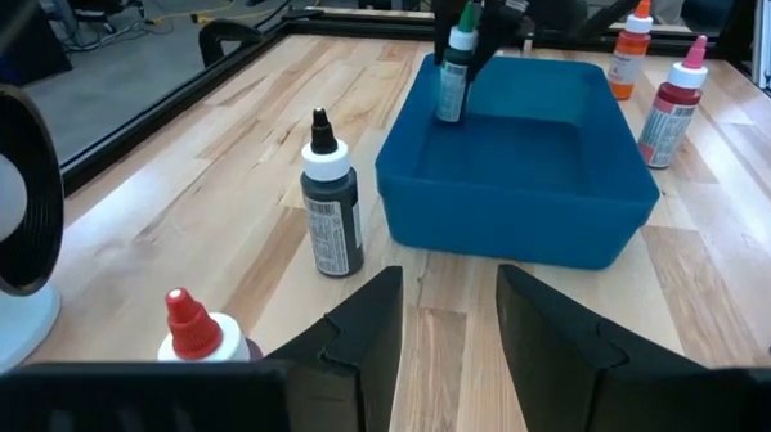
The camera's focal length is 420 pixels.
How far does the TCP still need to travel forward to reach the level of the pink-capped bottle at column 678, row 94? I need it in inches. 11.0
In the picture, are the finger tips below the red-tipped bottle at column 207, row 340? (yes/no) No.
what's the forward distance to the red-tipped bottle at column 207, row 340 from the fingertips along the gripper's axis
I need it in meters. 0.018
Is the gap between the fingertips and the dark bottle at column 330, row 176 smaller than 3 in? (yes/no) No.
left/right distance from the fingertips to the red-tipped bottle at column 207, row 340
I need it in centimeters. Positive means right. -7.8
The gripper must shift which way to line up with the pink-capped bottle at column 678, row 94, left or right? right
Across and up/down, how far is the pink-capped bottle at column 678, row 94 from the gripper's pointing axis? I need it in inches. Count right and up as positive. [8.7, 1.2]
